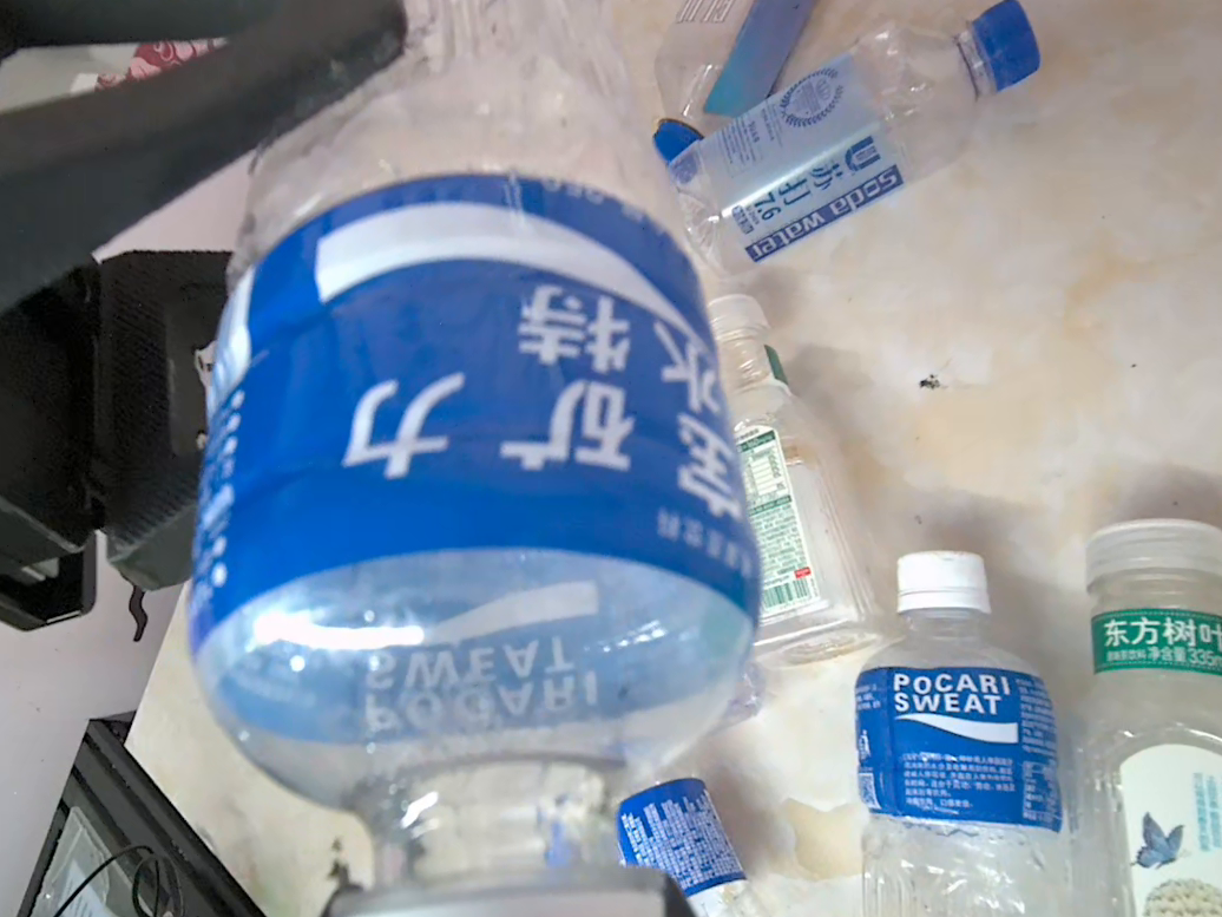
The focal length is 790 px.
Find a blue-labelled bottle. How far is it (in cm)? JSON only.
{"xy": [479, 556], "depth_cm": 6.7}
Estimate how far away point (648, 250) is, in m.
0.089
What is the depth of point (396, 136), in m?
0.093
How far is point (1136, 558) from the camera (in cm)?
26.5
